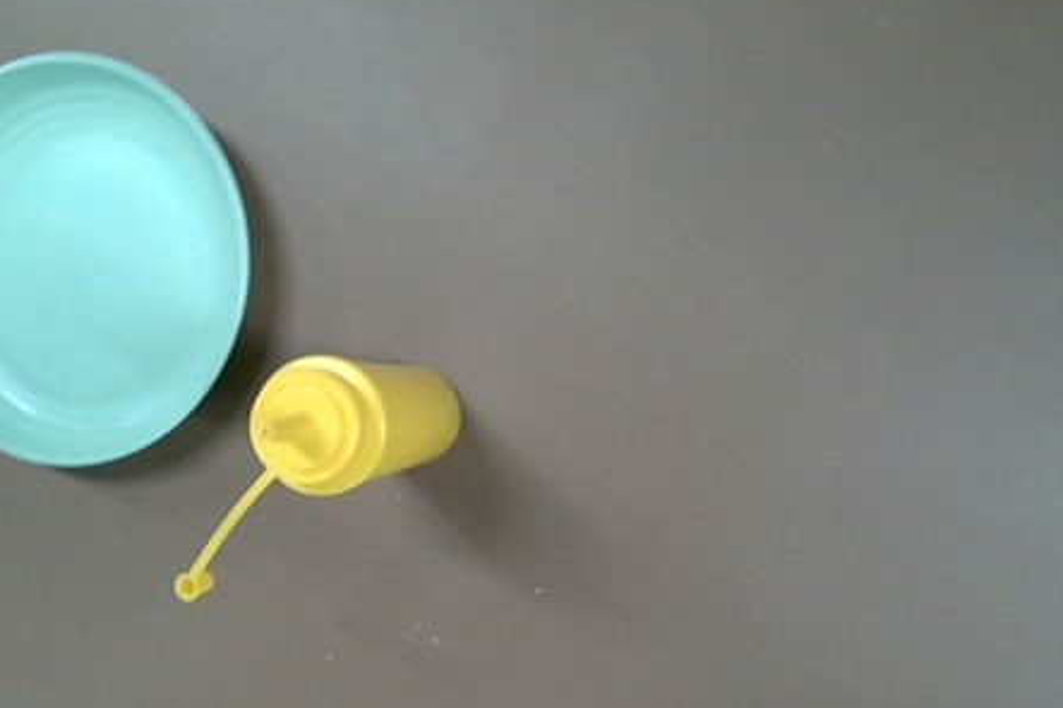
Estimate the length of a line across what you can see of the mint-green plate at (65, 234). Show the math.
Physical size ≈ 19.7 cm
Edges: (68, 54), (68, 464)
Size in the image = 464 − 54 = 410 px
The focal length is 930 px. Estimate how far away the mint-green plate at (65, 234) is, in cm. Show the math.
Depth = focal length × physical size / size in the image = 930 × 19.7 / 410 = 44.7 cm
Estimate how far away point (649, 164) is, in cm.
41.5
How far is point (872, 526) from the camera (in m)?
0.408
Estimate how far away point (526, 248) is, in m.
0.429
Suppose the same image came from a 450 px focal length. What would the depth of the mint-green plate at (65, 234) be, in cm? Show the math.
Depth = focal length × physical size / size in the image = 450 × 19.7 / 410 = 21.6 cm
